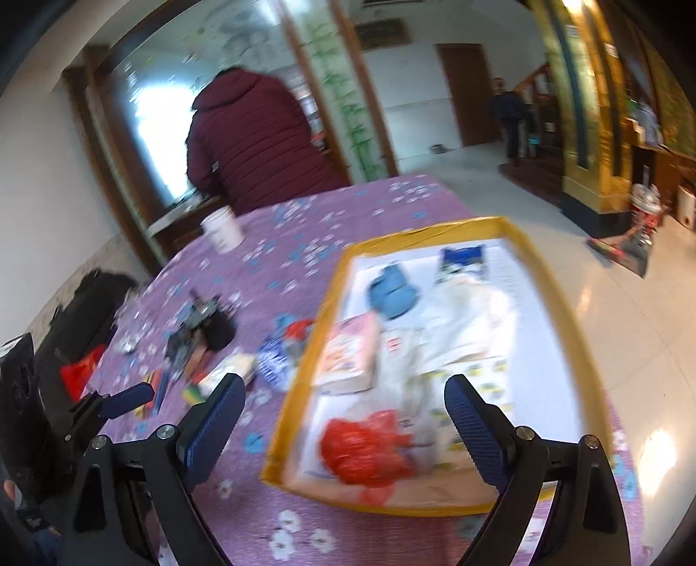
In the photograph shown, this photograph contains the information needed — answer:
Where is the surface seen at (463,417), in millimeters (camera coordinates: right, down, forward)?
(46, 45, 89)

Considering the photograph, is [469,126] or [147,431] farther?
[469,126]

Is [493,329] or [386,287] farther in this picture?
[386,287]

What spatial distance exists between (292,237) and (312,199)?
0.724 ft

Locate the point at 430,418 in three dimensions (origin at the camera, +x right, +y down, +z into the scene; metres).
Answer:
(0.058, 0.077, 0.158)

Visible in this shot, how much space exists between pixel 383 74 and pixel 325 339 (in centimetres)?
472.3

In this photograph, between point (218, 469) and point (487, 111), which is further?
point (487, 111)

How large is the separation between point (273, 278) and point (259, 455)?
0.316m

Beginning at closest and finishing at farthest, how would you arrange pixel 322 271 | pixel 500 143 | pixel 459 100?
pixel 322 271 → pixel 459 100 → pixel 500 143

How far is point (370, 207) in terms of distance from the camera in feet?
1.937

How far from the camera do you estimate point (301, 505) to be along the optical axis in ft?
0.533

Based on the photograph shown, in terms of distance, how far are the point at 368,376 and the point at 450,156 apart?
4376 millimetres

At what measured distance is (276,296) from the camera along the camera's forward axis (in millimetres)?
411

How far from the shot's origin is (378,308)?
0.950ft

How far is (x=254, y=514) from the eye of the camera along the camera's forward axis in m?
0.160

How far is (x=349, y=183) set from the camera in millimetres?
1296

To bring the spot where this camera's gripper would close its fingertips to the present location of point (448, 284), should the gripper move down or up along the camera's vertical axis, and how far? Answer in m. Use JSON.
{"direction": "up", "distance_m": 0.052}

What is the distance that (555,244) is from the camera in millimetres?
1356

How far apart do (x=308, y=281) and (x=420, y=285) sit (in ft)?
0.591

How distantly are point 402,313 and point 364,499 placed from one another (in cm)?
19.4

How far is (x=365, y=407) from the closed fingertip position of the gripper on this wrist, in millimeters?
75

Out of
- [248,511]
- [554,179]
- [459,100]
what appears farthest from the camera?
[459,100]

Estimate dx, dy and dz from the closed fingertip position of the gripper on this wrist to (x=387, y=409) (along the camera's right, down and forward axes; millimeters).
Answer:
(29, 38, 41)

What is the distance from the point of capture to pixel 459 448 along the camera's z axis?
13.7 centimetres

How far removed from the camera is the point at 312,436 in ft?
0.698

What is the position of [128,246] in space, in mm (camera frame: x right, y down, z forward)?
(-1640, -411, 1519)

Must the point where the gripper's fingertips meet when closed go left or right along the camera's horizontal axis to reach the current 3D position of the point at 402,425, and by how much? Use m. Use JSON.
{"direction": "right", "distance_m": 0.038}
